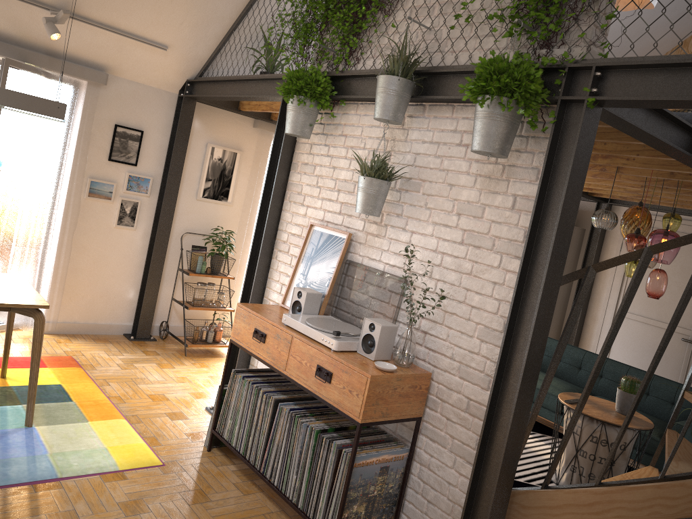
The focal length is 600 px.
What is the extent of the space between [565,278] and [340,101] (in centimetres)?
184

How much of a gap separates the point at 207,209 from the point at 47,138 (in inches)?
64.8

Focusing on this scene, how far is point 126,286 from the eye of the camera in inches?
226

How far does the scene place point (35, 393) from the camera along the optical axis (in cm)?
354

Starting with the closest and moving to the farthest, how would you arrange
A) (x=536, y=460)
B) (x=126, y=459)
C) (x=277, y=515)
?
1. (x=277, y=515)
2. (x=126, y=459)
3. (x=536, y=460)

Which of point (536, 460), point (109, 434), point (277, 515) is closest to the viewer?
point (277, 515)

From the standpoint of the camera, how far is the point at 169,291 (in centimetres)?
601

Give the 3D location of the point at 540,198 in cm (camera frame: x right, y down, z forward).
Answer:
(86, -16, 264)

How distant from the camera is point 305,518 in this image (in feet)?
9.77

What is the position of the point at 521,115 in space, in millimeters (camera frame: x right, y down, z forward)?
(788, -531, 2691)

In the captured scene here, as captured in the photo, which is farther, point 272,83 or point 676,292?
point 676,292

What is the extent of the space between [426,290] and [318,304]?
84 cm

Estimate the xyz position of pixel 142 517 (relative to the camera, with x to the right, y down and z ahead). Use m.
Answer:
(-0.99, 1.39, 2.93)

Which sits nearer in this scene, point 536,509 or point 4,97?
point 536,509

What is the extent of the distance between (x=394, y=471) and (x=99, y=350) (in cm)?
324

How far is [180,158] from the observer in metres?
5.65

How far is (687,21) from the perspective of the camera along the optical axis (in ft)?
21.6

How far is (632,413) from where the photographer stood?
8.17 feet

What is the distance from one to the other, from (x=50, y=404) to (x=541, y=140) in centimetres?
342

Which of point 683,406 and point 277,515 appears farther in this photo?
point 683,406

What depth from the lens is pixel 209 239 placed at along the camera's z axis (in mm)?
5967

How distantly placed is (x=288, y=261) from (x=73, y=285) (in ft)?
8.03

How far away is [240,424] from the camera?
3541 mm
